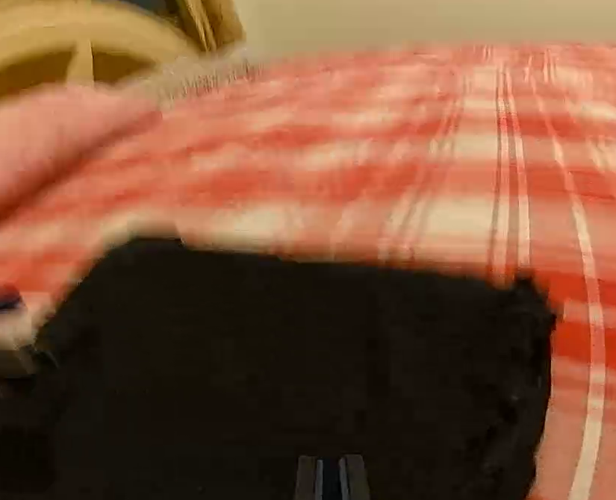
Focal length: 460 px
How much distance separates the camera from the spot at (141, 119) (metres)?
1.052 metres

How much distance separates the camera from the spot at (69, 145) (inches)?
33.4 inches

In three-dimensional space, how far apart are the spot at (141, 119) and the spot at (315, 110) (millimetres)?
536 millimetres

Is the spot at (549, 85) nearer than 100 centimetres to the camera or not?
Yes

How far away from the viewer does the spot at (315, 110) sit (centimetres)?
72.6 centimetres

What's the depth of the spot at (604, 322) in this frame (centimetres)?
19.3 centimetres

